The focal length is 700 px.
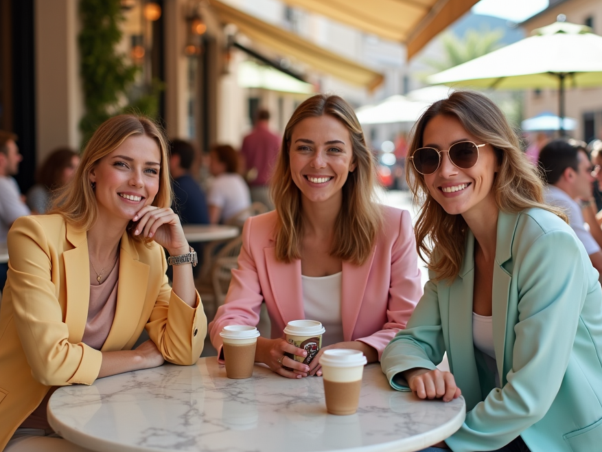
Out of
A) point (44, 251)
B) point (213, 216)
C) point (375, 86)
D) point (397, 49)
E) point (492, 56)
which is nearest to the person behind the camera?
point (44, 251)

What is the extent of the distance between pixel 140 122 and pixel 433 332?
1.13 meters

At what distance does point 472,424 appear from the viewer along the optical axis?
168 centimetres

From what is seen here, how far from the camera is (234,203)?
21.7ft

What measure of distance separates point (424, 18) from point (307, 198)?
4.62 meters

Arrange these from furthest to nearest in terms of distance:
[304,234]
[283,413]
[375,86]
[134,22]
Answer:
1. [375,86]
2. [134,22]
3. [304,234]
4. [283,413]

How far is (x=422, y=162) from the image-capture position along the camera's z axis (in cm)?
201

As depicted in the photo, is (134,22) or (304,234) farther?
(134,22)

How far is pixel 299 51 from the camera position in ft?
40.5

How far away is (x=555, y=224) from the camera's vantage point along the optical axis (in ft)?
5.93

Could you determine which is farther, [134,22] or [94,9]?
[134,22]

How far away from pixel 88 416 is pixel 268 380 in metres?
0.49

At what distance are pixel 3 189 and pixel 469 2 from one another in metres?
3.29

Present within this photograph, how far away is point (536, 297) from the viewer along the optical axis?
1.71 m

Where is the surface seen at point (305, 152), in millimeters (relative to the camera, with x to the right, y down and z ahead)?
(14, -254, 2424)

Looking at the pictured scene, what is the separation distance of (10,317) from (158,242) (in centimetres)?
49

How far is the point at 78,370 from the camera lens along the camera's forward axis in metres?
1.81

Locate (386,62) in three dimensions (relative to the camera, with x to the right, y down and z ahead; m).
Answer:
(5.29, -10.13, 43.47)

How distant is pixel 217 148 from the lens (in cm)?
678

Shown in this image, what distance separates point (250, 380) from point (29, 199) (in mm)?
3854

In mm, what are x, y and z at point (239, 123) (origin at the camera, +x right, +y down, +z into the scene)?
(-1459, -2433, 16635)

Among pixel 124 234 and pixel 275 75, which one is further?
pixel 275 75

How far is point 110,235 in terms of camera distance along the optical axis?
2188 millimetres
